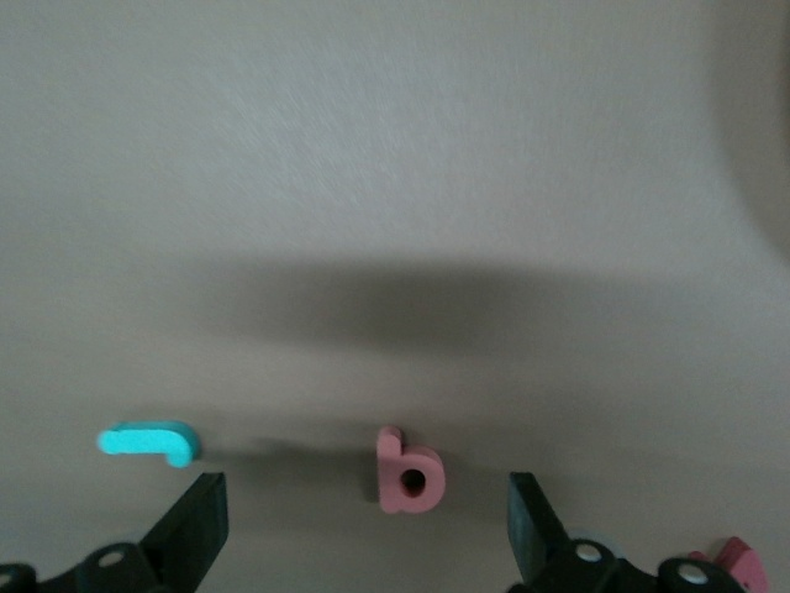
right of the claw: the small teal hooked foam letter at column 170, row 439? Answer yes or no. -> no
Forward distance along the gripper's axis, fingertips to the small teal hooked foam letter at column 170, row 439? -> The remaining forward travel before the fingers are even with the small teal hooked foam letter at column 170, row 439 is 0.012 meters.
